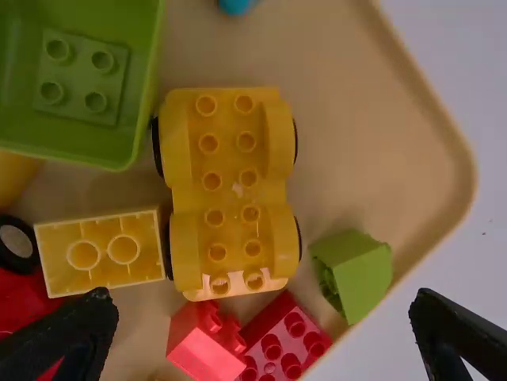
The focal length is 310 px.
**What's the hand-relative offset to the green hollow block at (83, 80)?
a) right 0.072 m, down 0.059 m and forward 0.062 m
b) right 0.072 m, up 0.059 m and forward 0.062 m
c) left 0.072 m, down 0.059 m and forward 0.062 m
d) left 0.072 m, up 0.059 m and forward 0.062 m**
d) left 0.072 m, up 0.059 m and forward 0.062 m

**how far do the fingers have to go forward to get to the pink-red block at (203, 341)
a) 0.002 m
b) 0.011 m
c) 0.023 m
d) 0.005 m**
c) 0.023 m

**How far must the end effector move forward until its tips are level with the green angled block at (356, 275)?
a) 0.046 m
b) 0.084 m
c) 0.157 m
d) 0.025 m**
a) 0.046 m

**how far do I still have to push forward to be even with the yellow block at (104, 252)
a) 0.039 m
b) 0.022 m
c) 0.013 m
d) 0.067 m**
a) 0.039 m

**How far is the pink-red block at (203, 341) laterally from where the fingertips are?
a) right 0.025 m
b) left 0.025 m**
b) left 0.025 m

**In the eye-in-hand camera, how far vertically is the pink-red block at (203, 341) from the gripper's approach line?
a) up 0.046 m
b) down 0.046 m**
b) down 0.046 m

**State whether the yellow block at (104, 252) appears left or right of the gripper.
a) left
b) right**
a) left

